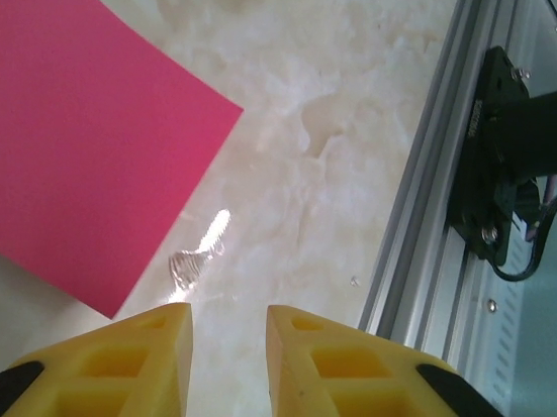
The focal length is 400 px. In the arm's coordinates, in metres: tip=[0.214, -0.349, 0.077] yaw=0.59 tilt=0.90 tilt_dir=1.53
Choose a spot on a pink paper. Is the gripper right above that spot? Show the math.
Pink paper: at (64, 141)
Going straight down, the gripper lands at: (128, 305)
Error right in the image ~ -0.027 m
Error up in the image ~ 0.055 m
Image right, in the arm's axes = (cos(yaw), sin(yaw)) = (cos(0.59), sin(0.59)) = (0.831, 0.556)
Image up, in the arm's axes = (-sin(yaw), cos(yaw)) = (-0.556, 0.831)
Move = error right * image right + error up * image up = -0.027 * (0.831, 0.556) + 0.055 * (-0.556, 0.831) = (-0.053, 0.031) m
New position = tip + move = (0.214, -0.349) + (-0.053, 0.031) = (0.161, -0.318) m
Length of the move = sqrt((-0.053)**2 + 0.031**2) = 0.061 m
Lined up (within 0.02 m)? 0.061 >= 0.02, so no
